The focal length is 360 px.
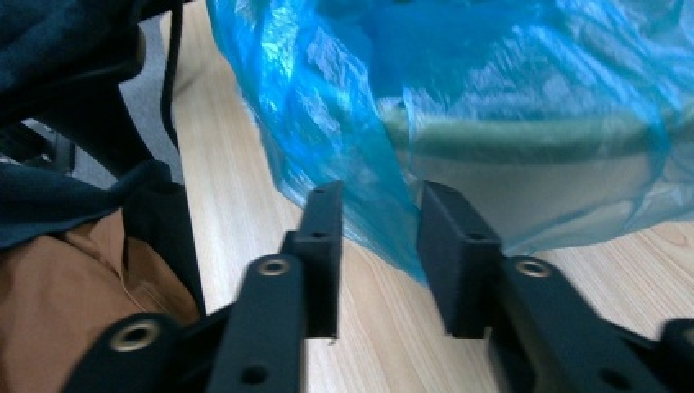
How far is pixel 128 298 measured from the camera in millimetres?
295

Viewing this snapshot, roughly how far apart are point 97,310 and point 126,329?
0.958 ft

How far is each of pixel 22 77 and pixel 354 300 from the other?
36.6 cm

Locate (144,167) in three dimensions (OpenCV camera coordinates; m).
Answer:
(-0.277, -0.039, 0.487)

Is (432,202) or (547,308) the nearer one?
(547,308)

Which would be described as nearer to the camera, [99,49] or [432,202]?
[432,202]

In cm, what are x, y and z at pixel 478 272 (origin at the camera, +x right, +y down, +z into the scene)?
(2.8, 1.6, 7.4)

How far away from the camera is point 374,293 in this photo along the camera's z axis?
0.888 ft

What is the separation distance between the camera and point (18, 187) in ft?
1.133

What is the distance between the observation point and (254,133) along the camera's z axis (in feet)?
1.205

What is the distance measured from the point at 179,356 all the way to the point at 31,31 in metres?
0.398

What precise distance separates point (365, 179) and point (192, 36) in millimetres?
461

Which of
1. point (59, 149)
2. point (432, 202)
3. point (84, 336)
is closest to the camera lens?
point (432, 202)

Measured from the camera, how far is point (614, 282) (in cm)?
24.7

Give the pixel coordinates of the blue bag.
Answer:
(491,90)

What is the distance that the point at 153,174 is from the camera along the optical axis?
48.9 cm

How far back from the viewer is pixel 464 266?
0.244 feet

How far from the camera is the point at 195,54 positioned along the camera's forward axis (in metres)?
0.445

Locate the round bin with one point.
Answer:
[524,148]
